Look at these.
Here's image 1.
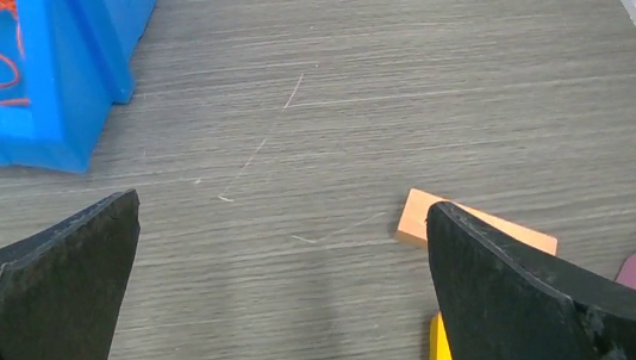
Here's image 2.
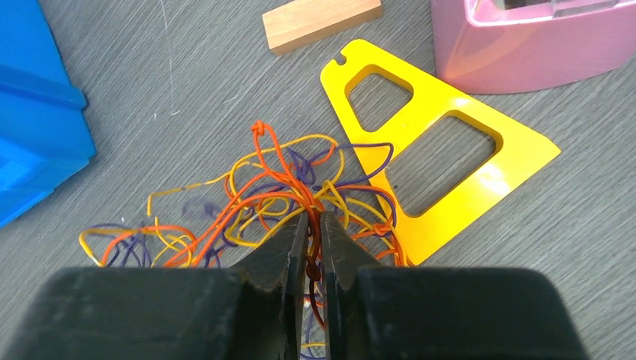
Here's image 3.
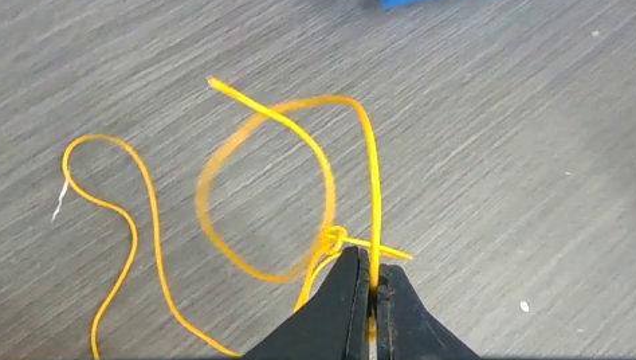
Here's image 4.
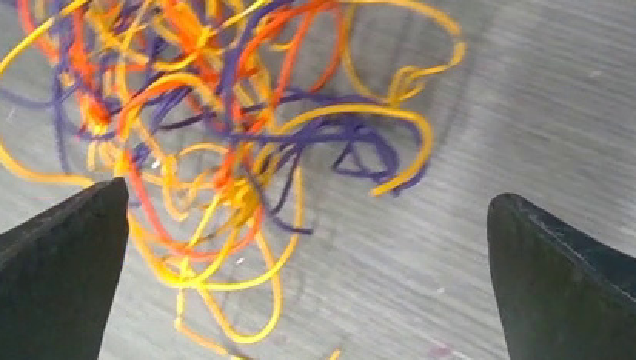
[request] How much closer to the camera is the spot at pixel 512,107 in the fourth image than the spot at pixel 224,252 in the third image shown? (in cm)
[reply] 9.1 cm
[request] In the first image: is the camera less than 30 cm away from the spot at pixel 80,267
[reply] Yes
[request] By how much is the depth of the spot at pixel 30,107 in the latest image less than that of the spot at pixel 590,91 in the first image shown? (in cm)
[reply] 4.4 cm
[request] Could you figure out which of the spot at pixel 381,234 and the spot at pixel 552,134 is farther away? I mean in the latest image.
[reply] The spot at pixel 381,234
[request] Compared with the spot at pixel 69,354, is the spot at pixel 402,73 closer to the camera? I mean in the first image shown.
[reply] No
